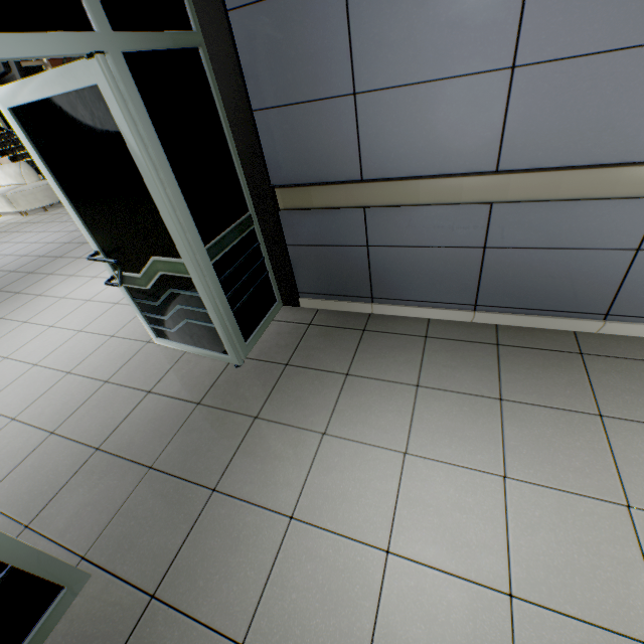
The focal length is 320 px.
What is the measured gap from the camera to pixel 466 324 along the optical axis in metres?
2.57

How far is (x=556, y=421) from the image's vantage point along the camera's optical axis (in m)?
1.84

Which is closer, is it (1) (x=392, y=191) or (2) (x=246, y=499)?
(2) (x=246, y=499)

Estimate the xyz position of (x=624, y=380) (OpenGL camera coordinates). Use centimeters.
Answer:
(185, -36, -196)

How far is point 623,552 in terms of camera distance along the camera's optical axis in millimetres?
1355

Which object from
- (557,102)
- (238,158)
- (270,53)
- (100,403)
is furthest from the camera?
(100,403)

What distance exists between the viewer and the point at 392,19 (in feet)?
5.35

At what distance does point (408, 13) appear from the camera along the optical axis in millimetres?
1598

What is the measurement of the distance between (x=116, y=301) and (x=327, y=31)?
3.52 metres

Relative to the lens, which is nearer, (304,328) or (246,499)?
(246,499)

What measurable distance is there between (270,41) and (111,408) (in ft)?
8.95

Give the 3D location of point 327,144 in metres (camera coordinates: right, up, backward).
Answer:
(0.04, 1.17, -2.12)

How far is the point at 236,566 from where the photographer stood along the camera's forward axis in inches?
61.0

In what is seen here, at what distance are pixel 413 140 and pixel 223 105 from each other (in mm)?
1279

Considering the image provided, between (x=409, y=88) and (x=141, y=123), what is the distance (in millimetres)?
1436

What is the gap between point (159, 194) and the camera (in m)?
1.77

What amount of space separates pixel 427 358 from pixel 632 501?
1231mm

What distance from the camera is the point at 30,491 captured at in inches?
80.7

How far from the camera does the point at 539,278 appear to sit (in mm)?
2197

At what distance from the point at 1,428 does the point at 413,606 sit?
10.3 feet

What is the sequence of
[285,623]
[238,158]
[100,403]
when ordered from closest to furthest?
[285,623] → [238,158] → [100,403]

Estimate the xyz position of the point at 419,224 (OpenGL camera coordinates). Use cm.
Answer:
(68, 68, -225)

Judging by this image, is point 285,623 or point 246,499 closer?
point 285,623
